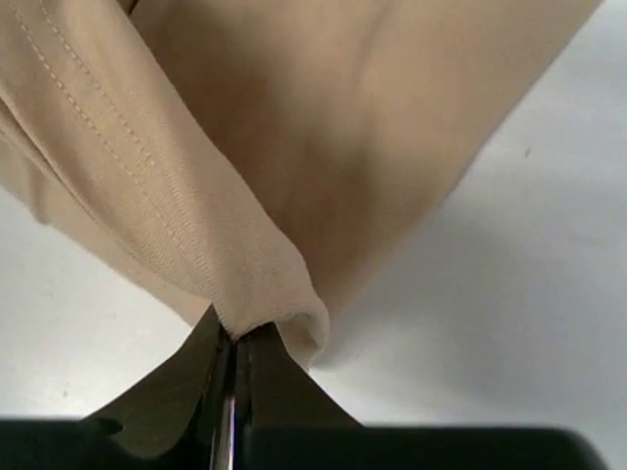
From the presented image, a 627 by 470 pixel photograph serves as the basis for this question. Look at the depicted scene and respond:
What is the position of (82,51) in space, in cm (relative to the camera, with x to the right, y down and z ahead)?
(-5.5, -4.4, 14.2)

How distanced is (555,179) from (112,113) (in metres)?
0.136

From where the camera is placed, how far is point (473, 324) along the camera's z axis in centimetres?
22.8

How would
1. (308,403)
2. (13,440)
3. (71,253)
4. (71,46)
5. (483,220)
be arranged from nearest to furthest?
(13,440)
(308,403)
(71,46)
(483,220)
(71,253)

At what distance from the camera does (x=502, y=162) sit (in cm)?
20.3

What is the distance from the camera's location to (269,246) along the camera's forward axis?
13.5cm

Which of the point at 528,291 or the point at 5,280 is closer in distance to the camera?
the point at 528,291

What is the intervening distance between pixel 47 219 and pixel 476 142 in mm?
192

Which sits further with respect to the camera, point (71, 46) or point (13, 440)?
point (71, 46)

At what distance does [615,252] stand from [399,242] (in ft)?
0.225

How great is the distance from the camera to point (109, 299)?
0.288 metres

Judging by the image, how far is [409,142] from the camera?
209 mm

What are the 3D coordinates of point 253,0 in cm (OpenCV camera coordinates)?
(-2.0, -7.9, 20.9)

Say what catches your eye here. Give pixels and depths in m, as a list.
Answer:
- t-shirt (362, 63): 0.204 m

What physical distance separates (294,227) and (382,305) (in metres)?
0.045

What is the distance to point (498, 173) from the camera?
0.205 m

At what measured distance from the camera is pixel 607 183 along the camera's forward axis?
195 millimetres

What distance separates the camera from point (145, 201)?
14.3cm
